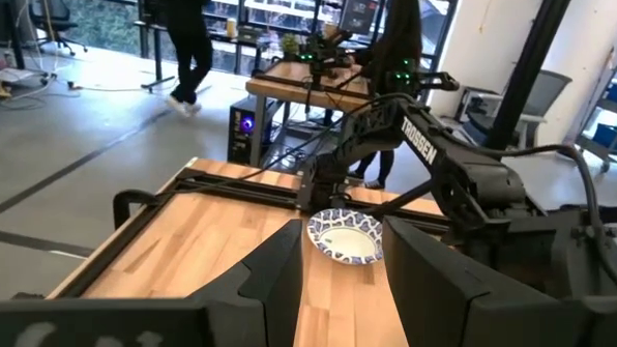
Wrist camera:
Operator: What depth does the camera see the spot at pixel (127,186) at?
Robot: 2.35 m
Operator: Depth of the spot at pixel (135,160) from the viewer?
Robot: 2.70 m
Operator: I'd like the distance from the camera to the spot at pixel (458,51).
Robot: 4.49 m
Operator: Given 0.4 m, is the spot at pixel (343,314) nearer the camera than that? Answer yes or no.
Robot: No
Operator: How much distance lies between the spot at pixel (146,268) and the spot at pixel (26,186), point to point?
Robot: 2.22 m
